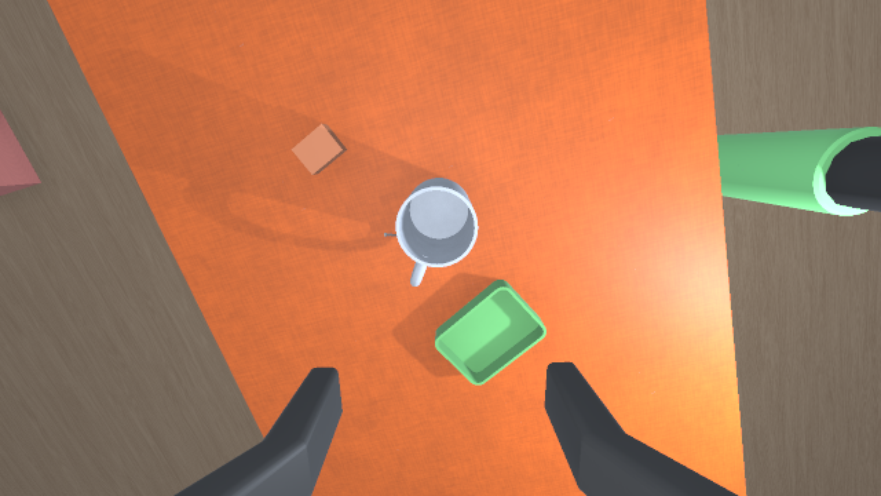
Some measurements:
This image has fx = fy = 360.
(1) Tell me whether the jaws would still fall short of the tray located at (489, 332) once pushed 100 millimeters along their axis.
[A] No
[B] Yes
Solution: B
(2) fingertips to the block located at (318, 149), forward component along the tool axis only?
[A] 163 millimeters
[B] 292 millimeters
[C] 90 millimeters
Solution: B
(3) Would you say the mug located at (437, 225) is less than 200 millimeters from the gripper's fingertips?
[A] No
[B] Yes
Solution: A
(4) gripper to the block located at (318, 149): go left or go right?
[A] left
[B] right
Solution: A
